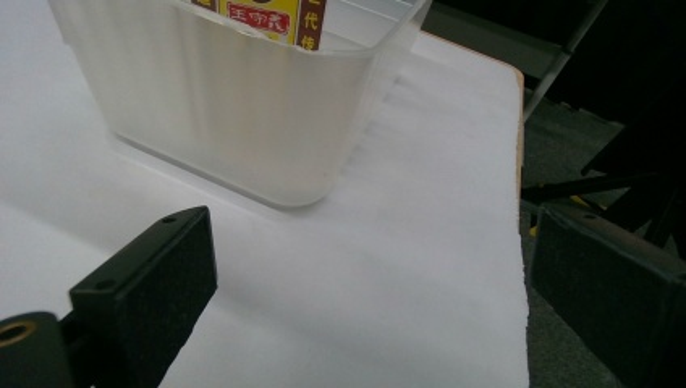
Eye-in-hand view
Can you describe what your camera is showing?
I see a translucent plastic container on a white-covered table, with a yellow, red and dark package showing Chinese characters inside it, and my two black gripper fingers in the foreground.
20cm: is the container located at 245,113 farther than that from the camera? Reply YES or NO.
NO
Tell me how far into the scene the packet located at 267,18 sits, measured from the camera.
Approximately 15.8cm
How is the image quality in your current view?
The image is a little soft and grainy, with the white surface evenly lit and the background at the right quite dark.
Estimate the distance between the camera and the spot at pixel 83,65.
Approximately 15.4cm
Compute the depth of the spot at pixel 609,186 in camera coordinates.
Approximately 115.6cm
